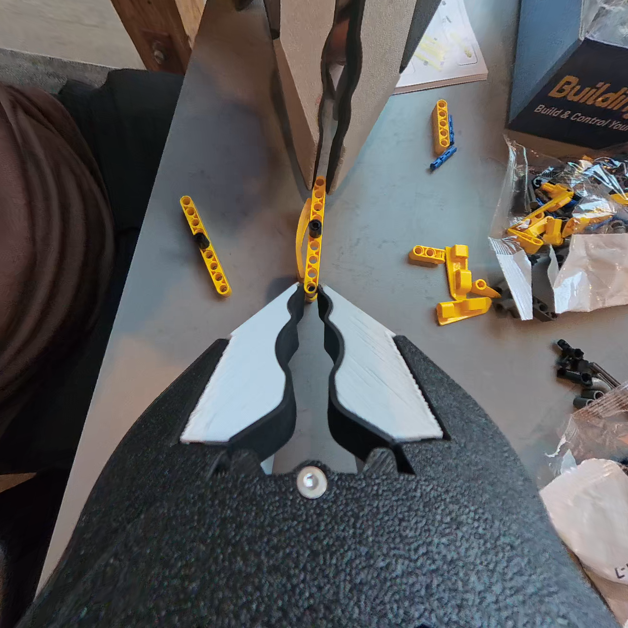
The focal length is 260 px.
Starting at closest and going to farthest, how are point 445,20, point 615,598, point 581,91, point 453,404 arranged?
point 453,404 < point 615,598 < point 581,91 < point 445,20

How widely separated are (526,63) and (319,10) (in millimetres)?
182

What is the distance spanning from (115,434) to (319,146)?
0.199 meters

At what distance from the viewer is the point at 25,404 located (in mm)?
237

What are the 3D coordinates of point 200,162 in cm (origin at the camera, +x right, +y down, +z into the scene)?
(-8.0, -10.7, 18.6)

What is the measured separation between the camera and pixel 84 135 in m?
0.287

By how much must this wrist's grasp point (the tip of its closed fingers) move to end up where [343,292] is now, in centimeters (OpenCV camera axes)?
(2.1, 0.0, 2.5)

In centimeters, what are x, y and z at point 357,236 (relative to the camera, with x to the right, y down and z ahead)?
(3.0, -5.4, 18.4)

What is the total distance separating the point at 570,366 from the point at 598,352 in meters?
0.027

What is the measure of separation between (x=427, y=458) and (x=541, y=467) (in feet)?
0.557

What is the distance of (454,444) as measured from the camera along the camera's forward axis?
0.063 m

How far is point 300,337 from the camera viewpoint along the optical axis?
0.560 ft

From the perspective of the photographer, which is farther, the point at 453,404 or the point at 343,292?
the point at 343,292

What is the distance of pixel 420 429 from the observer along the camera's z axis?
66 mm

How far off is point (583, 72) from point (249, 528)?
27.8cm

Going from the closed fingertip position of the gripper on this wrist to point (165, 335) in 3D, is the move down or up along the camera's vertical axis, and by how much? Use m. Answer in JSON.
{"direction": "down", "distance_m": 0.028}

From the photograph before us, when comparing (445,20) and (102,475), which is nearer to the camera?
(102,475)

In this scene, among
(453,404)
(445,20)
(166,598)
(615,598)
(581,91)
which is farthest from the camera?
(445,20)

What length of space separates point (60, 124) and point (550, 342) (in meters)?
0.492

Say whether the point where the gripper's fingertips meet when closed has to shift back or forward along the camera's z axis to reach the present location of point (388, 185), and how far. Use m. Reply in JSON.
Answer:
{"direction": "forward", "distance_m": 0.039}

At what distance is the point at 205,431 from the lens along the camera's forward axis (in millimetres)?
65

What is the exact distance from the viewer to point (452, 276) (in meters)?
0.180

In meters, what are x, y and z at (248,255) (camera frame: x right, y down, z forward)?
(-0.044, -0.040, 0.177)

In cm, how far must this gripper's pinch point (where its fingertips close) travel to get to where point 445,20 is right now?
25.6

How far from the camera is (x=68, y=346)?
247 millimetres

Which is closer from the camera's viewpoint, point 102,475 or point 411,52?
point 102,475

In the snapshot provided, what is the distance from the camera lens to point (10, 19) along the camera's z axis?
0.979 meters
